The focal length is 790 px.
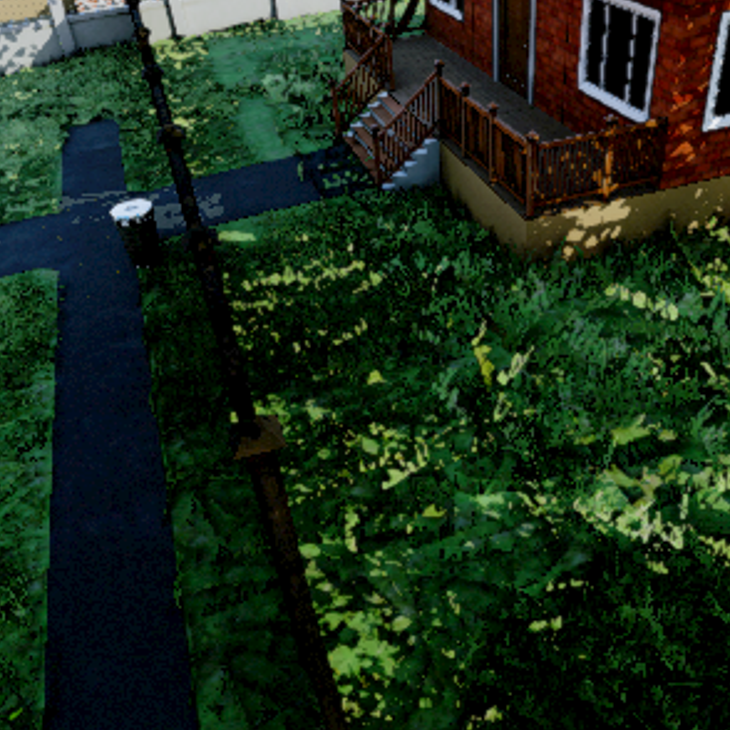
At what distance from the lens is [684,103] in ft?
35.5

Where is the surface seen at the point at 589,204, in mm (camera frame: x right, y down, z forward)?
(3088, -2098, 11248)

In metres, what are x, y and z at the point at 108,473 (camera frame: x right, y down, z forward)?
(-2.91, 1.28, 8.95)

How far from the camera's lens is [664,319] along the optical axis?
376 inches

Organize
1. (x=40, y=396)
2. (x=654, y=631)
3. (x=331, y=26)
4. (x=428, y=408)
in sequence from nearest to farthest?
(x=654, y=631)
(x=428, y=408)
(x=40, y=396)
(x=331, y=26)

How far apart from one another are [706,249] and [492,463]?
17.1 feet

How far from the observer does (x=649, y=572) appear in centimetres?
669

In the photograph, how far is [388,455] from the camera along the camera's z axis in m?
8.42

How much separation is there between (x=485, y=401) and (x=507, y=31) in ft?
29.8

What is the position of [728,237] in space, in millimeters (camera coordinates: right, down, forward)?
(5177, -1724, 11584)

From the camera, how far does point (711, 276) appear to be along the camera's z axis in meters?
10.8

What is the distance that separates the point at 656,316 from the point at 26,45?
21694mm

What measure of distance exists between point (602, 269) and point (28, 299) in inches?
340

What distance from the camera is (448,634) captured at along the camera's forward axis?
652 cm

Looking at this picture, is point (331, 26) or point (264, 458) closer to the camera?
point (264, 458)

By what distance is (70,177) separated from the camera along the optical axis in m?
16.9

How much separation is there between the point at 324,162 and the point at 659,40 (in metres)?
6.68

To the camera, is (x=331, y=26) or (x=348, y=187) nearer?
(x=348, y=187)

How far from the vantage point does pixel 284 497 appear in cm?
526

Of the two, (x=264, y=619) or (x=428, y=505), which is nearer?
(x=264, y=619)

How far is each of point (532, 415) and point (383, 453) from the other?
67.5 inches

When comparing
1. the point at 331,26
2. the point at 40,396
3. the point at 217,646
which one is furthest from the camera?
the point at 331,26

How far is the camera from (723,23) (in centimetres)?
1038
